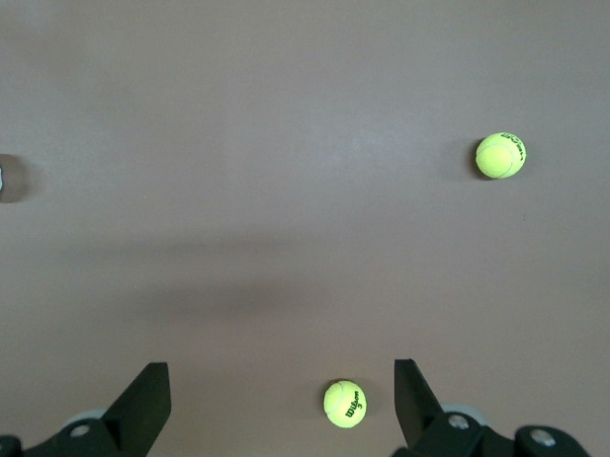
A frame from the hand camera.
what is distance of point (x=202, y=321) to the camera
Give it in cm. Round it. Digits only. 63
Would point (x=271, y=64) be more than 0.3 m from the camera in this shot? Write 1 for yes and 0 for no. 1
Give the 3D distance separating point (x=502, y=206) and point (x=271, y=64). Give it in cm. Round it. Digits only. 42
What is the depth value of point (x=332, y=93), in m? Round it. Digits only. 0.58
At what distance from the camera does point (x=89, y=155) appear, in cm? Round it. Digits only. 59
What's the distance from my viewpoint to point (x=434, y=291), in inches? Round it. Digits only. 24
